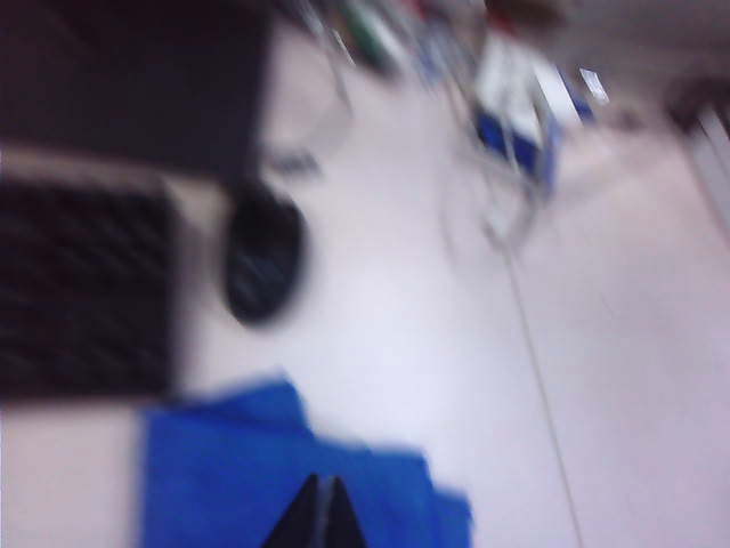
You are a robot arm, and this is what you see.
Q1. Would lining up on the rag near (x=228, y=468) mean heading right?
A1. No.

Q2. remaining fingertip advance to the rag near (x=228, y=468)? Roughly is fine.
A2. About 5 in.

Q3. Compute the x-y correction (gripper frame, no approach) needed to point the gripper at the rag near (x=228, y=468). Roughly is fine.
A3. Left 3 in, down 6 in.

